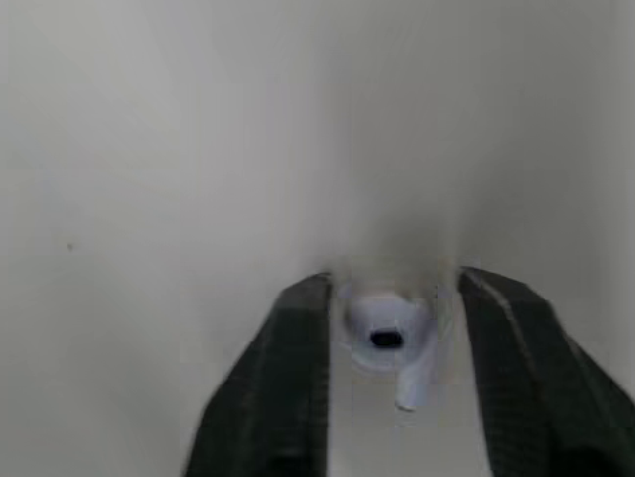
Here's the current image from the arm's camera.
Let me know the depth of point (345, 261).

approx. 10.7 cm

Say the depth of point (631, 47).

approx. 9.0 cm

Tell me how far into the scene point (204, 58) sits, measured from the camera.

approx. 9.3 cm

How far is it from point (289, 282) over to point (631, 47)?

approx. 7.9 cm

